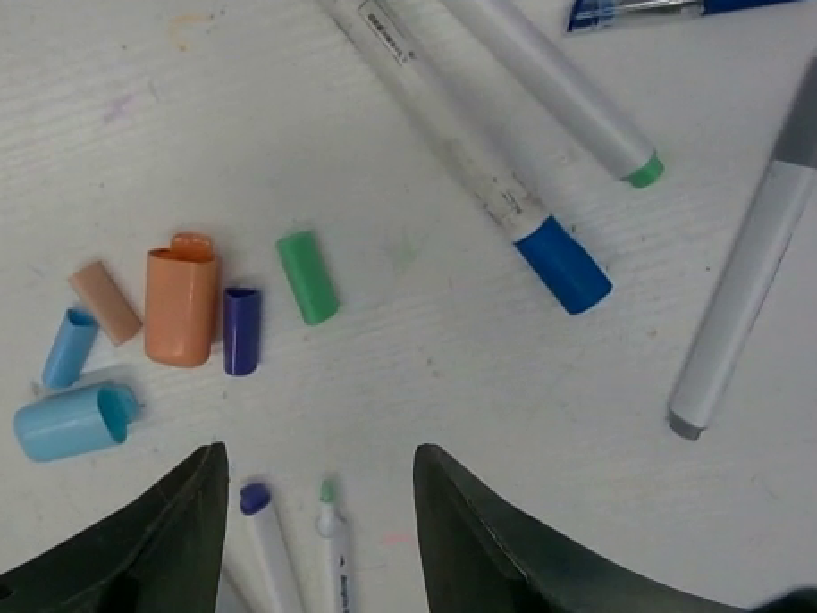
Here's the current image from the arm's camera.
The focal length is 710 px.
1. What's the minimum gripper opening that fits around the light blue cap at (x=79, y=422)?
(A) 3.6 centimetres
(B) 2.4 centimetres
(B) 2.4 centimetres
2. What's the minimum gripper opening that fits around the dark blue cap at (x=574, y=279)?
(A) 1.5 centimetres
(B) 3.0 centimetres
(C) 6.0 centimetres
(A) 1.5 centimetres
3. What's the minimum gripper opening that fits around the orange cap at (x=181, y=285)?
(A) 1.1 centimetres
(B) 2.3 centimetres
(B) 2.3 centimetres
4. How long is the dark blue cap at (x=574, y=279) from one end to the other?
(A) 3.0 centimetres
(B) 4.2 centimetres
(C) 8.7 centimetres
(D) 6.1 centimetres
(A) 3.0 centimetres
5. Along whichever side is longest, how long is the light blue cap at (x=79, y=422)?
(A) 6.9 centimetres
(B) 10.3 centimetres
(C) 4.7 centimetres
(C) 4.7 centimetres
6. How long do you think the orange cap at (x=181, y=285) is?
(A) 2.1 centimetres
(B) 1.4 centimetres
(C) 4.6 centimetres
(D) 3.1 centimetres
(C) 4.6 centimetres
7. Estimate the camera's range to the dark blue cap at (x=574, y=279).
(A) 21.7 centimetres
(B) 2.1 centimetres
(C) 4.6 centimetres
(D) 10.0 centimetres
(A) 21.7 centimetres
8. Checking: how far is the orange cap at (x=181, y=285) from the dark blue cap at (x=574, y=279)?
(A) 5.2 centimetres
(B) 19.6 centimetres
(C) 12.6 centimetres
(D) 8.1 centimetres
(C) 12.6 centimetres
